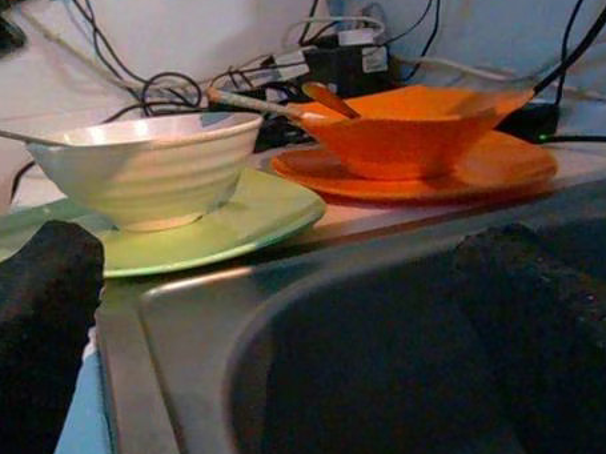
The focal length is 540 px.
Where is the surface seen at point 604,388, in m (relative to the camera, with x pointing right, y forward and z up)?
(0.036, 0.069, -0.019)

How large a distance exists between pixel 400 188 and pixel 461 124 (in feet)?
0.203

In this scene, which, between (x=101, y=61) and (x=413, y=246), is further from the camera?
(x=101, y=61)

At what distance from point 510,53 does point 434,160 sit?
23.6cm

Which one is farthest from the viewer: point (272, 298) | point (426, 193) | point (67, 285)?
point (426, 193)

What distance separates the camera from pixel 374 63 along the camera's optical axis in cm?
74.4

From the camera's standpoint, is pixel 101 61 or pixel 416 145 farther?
pixel 101 61

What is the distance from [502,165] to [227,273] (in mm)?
247

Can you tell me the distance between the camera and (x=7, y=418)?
6.4 centimetres

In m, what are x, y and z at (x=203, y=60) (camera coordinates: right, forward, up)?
(-0.163, 0.857, 0.272)

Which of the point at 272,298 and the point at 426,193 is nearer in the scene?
the point at 272,298

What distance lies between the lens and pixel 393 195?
37.8 centimetres

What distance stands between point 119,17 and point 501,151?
0.619 metres

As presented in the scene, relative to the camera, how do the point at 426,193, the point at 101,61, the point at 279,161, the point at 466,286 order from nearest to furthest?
the point at 466,286 → the point at 426,193 → the point at 279,161 → the point at 101,61

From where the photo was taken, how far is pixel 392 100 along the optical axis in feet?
1.700

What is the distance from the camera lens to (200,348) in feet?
0.716

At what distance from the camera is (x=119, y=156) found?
284 mm

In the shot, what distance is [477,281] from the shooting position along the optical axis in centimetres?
9.9

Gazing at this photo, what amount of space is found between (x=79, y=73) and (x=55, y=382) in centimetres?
82.1

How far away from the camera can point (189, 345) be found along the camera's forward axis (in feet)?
0.719

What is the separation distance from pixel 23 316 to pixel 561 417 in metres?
0.074

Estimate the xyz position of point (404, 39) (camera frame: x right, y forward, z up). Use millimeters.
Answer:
(140, 752, 262)

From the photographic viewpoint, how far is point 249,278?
27.7cm
